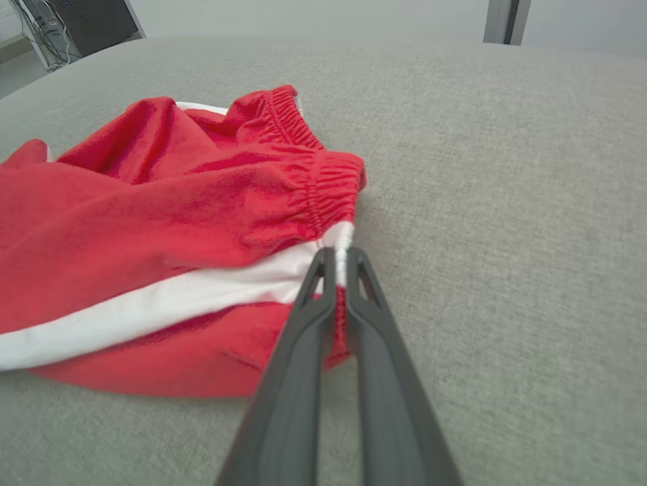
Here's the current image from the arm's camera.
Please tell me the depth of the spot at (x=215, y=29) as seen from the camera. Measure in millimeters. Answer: 857
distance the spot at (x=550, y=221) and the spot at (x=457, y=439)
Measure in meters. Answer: 0.11
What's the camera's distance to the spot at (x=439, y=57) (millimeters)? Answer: 294
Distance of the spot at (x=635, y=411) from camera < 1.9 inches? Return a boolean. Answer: False
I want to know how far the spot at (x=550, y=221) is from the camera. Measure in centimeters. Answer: 15
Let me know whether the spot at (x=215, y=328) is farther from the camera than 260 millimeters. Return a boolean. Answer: False
